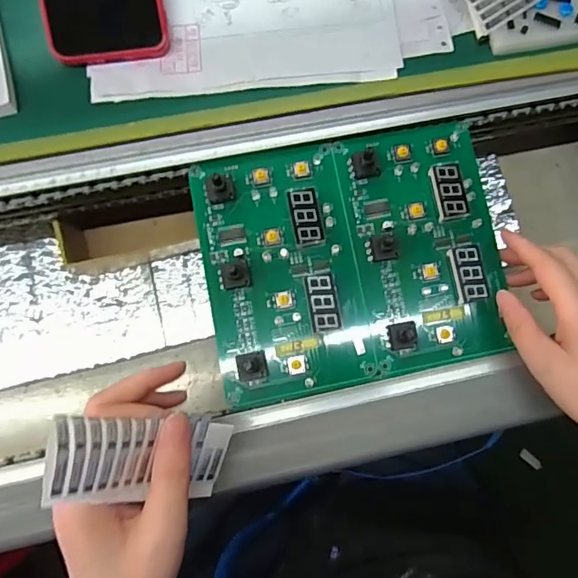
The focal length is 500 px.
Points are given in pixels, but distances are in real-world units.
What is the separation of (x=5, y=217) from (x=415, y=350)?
0.998ft

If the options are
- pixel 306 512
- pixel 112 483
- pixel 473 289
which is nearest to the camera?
pixel 112 483

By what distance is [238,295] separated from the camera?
1.117ft

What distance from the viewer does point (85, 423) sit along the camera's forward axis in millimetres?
235

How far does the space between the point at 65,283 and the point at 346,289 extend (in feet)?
0.822

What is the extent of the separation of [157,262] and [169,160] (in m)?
0.118

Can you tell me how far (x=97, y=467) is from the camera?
0.232m

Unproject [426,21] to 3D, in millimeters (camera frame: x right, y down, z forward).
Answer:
(101, -192, 348)

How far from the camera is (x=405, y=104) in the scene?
1.128 feet

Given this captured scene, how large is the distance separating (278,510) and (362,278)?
0.234m

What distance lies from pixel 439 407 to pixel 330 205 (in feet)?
0.508

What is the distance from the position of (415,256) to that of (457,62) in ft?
0.472

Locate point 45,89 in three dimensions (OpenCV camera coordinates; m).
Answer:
(-0.161, -0.135, 0.362)

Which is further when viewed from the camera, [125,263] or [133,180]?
[125,263]

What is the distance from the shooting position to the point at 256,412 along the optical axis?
0.324 metres

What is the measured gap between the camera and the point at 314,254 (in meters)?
0.341

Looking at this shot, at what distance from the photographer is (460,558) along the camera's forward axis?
1.132 ft

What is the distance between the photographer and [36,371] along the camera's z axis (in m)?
0.438

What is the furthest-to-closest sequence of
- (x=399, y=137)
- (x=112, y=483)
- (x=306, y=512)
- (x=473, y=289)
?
(x=306, y=512)
(x=399, y=137)
(x=473, y=289)
(x=112, y=483)

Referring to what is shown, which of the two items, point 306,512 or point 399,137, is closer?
point 399,137

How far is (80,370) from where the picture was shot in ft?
1.441

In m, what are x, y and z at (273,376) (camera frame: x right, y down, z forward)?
(-0.007, 0.057, 0.328)

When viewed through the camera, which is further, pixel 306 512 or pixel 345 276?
pixel 306 512
